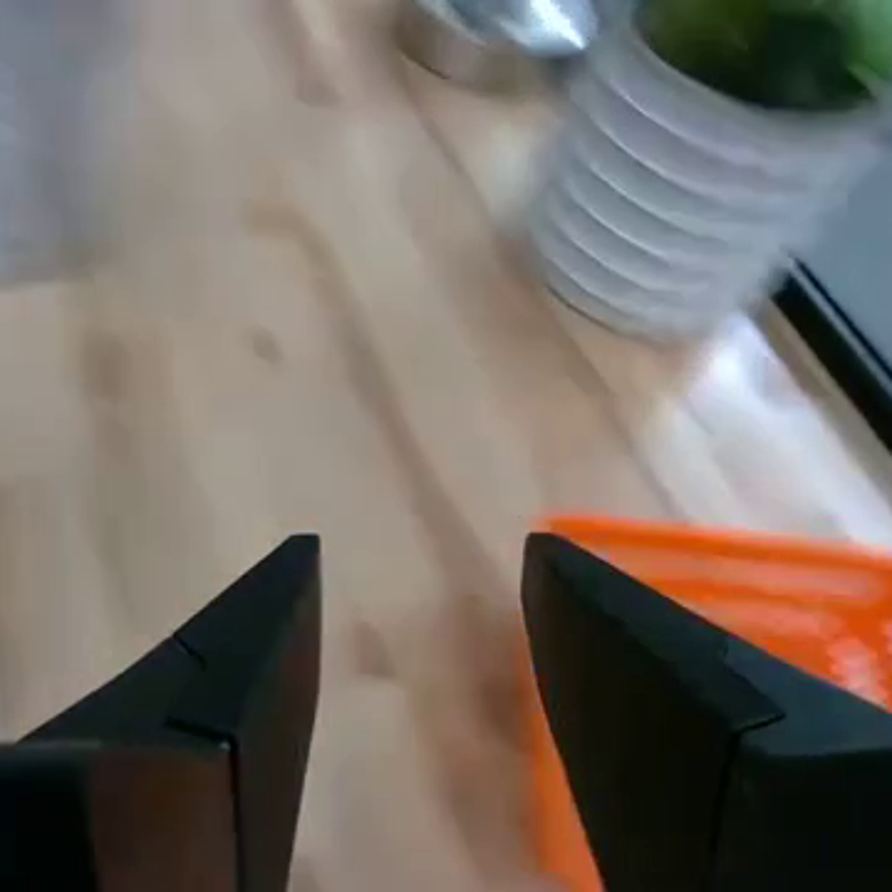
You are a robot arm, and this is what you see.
### how much the gripper must go left-right, up-down and front-back for touching the plant pot at column 695, row 182? I need it in meters. Use signs: + is left and up and forward.
-0.120, 0.041, 0.245

### The gripper tips — how far from the orange basket at column 843, row 608? I need it in meters.
0.238

